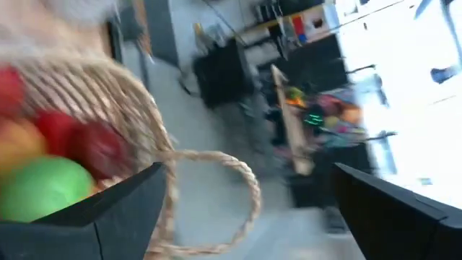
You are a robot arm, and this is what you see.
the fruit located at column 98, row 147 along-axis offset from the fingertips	6.9 inches.
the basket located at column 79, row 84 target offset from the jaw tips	8.7 inches left; 0.1 inches up; 9.2 inches forward.
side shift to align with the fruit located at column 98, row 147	7.0 inches left.
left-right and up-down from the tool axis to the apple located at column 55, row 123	9.7 inches left; 1.8 inches down.
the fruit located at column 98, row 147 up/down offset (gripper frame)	2.6 inches down.
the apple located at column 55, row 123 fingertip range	12.7 inches.
